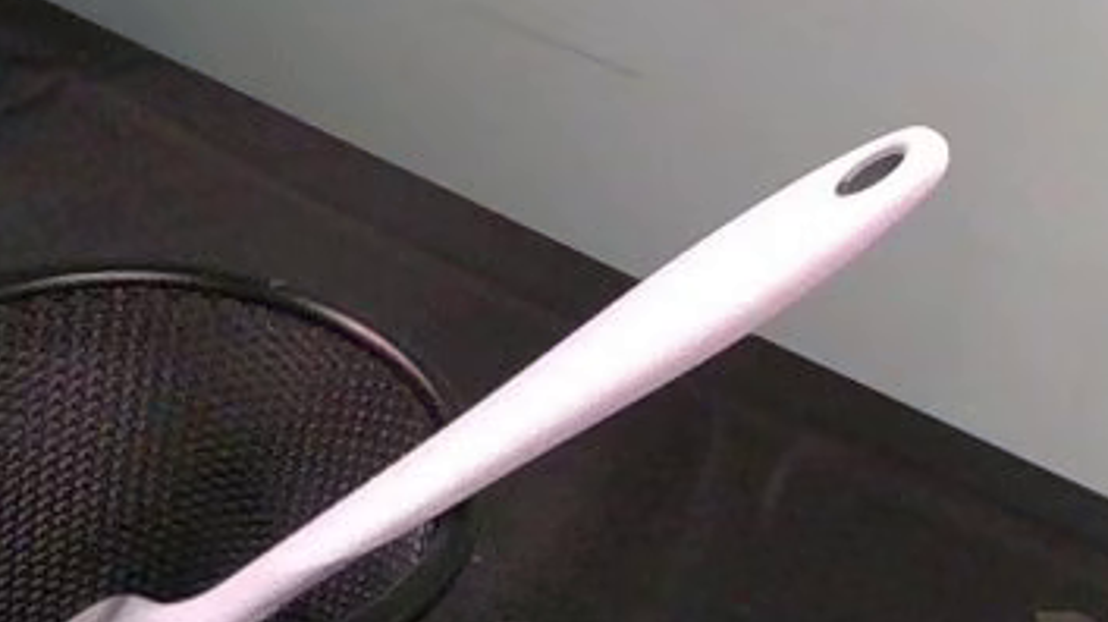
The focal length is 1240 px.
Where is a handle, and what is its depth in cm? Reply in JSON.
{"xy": [795, 240], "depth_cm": 16.2}
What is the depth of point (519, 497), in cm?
33.7
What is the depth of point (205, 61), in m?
0.859
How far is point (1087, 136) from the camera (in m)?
0.680
